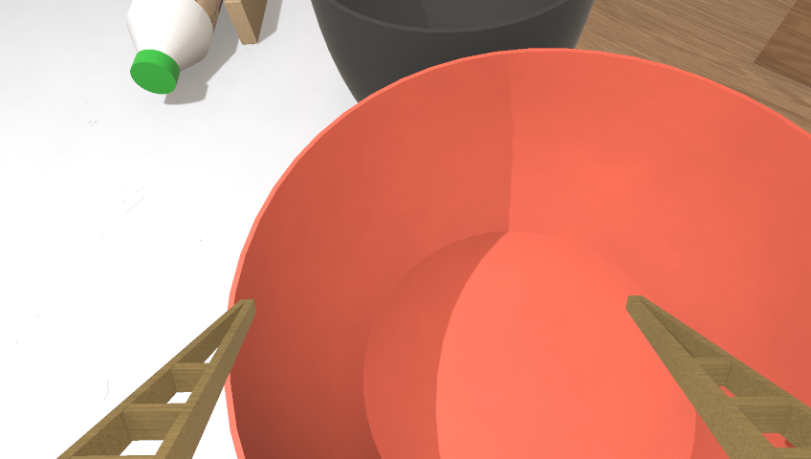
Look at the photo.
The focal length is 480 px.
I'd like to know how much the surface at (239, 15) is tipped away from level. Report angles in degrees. 90
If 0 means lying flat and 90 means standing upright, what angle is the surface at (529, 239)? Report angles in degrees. 0
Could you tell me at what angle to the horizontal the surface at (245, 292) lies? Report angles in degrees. 89
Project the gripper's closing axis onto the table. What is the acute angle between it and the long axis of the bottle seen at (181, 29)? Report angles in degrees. 90
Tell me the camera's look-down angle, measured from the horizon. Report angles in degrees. 60
